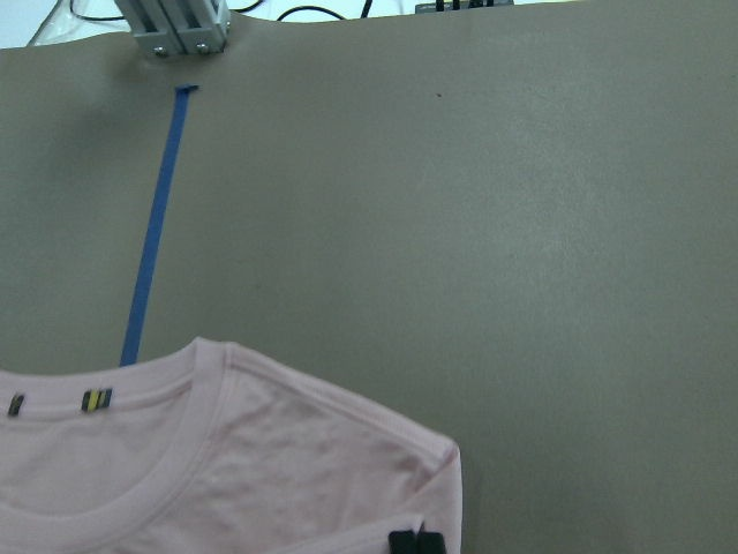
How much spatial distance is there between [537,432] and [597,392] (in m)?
0.04

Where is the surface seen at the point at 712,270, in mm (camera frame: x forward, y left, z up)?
(295, -189, 3)

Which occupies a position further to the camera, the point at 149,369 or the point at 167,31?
the point at 167,31

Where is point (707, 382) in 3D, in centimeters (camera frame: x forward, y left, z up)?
(27.2, -17.2, -5.5)

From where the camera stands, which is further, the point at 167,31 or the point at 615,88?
the point at 167,31

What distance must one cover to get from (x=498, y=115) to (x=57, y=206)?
304 mm

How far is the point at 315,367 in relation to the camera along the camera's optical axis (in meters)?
0.30

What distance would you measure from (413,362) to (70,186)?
26.7cm

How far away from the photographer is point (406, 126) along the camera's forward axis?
0.36 metres

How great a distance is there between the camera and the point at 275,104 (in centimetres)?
37.7

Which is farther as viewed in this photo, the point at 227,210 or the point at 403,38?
the point at 403,38

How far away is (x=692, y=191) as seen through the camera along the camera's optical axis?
1.035 feet

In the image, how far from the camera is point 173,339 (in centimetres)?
31.4

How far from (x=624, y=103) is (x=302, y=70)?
0.22 m

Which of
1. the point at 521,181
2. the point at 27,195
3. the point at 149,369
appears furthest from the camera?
the point at 27,195

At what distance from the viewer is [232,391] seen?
0.970 feet

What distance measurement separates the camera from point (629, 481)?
0.26 m

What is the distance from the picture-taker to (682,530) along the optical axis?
0.25m

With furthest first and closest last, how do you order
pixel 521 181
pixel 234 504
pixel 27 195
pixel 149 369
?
pixel 27 195 > pixel 521 181 > pixel 149 369 > pixel 234 504

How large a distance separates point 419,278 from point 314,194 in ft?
0.29

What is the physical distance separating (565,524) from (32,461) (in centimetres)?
28.3

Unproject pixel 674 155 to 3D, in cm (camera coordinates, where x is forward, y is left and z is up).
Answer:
(32.6, -18.6, 7.4)

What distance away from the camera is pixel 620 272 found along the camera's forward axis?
30.0cm
